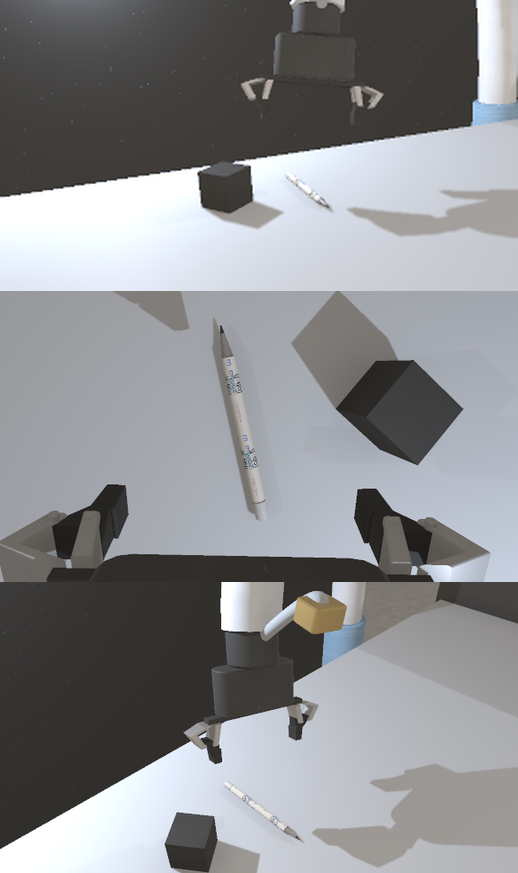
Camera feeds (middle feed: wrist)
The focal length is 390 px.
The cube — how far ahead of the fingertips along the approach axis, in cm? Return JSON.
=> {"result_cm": 6.6}
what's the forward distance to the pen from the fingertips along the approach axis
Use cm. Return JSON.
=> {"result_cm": 8.1}
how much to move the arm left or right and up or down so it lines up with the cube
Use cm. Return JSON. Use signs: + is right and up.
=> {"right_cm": 9.7, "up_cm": 2.1}
